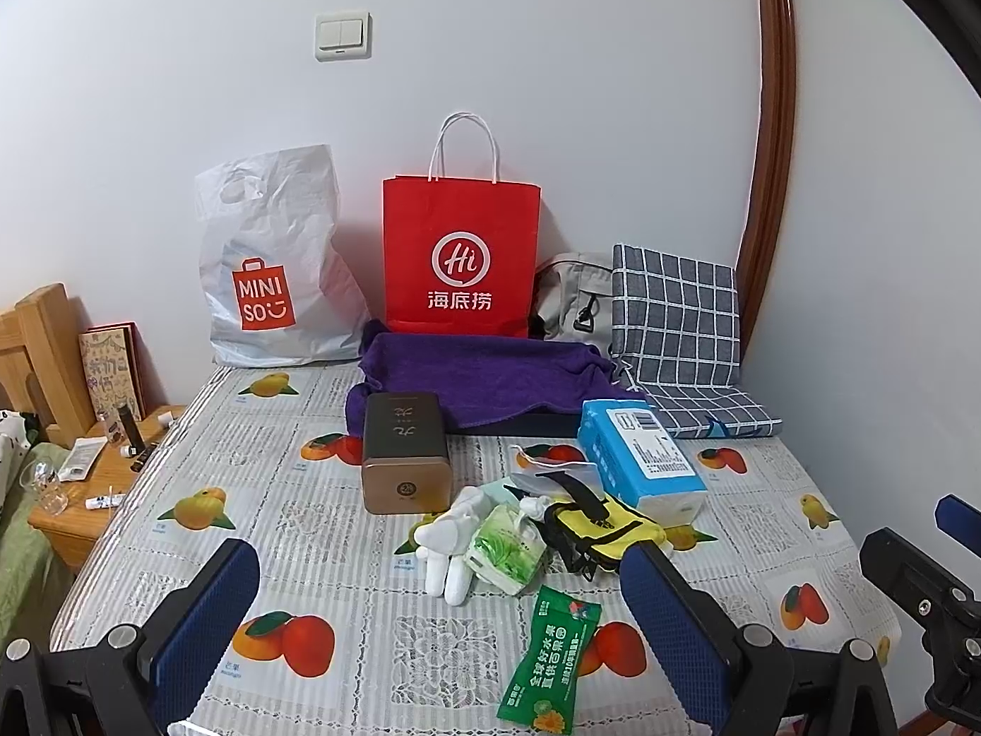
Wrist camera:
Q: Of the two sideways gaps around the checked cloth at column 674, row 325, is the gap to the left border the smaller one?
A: no
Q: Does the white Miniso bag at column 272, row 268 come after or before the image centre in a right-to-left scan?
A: after
